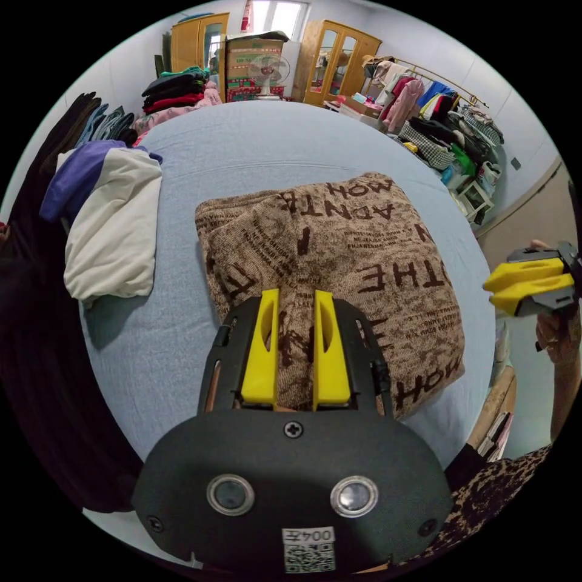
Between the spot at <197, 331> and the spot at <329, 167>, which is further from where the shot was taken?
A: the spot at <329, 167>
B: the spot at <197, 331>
A
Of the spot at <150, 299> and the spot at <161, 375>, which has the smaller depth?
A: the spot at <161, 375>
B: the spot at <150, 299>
A
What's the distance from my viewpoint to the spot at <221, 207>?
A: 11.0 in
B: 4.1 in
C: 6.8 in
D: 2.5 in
C
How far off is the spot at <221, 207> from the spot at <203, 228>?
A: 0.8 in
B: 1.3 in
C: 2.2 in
B
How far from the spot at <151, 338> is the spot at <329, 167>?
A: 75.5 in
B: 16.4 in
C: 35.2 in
B
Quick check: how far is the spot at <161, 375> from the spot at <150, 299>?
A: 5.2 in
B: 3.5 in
B
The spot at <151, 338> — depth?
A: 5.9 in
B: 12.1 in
A
